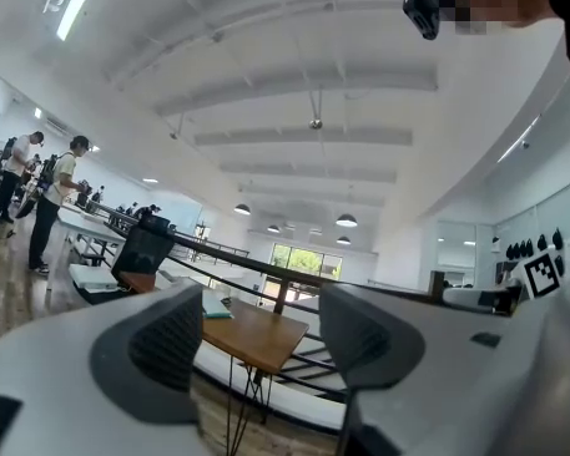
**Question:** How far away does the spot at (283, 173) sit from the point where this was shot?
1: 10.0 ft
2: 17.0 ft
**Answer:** 2

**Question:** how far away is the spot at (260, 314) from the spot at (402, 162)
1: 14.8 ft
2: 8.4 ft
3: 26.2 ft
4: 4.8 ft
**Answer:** 1

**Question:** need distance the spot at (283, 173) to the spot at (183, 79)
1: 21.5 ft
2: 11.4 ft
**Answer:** 2

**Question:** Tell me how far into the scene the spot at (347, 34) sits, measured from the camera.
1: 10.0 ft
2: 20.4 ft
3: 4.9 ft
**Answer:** 3

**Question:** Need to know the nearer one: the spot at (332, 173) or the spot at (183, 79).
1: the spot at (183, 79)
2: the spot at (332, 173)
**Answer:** 1

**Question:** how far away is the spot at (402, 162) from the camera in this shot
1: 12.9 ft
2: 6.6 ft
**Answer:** 1

